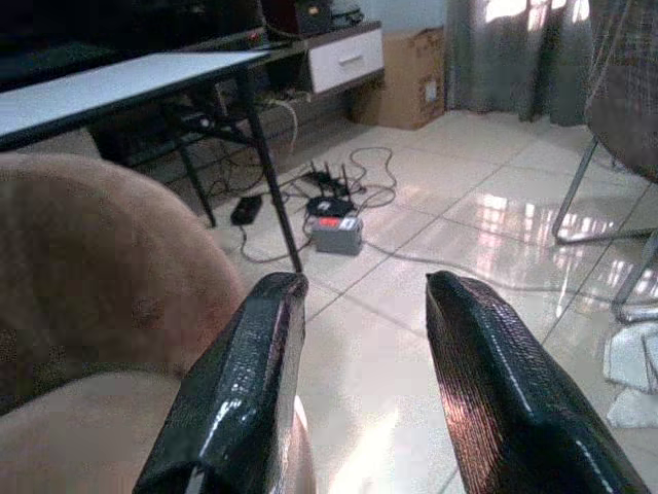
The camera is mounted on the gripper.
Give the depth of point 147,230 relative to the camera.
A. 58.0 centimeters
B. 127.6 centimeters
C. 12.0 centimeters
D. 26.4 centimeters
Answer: A
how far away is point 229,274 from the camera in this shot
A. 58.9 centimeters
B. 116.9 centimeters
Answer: A
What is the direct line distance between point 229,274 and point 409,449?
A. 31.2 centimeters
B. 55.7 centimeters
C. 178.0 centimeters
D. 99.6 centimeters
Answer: B
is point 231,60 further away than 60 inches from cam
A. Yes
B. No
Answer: B
